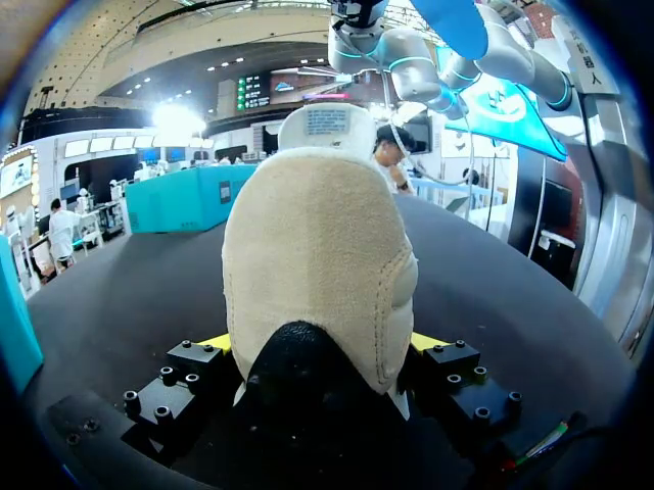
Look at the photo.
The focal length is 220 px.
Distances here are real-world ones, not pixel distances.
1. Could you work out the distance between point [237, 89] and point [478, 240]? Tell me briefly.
Approximately 7154 mm.
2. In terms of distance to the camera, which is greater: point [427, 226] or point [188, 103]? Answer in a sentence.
Point [188, 103] is farther.
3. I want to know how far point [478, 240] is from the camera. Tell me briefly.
Depth: 352 mm.
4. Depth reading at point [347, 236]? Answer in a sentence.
The camera is 63 mm from point [347, 236].
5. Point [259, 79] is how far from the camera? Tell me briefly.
About 4628 mm.
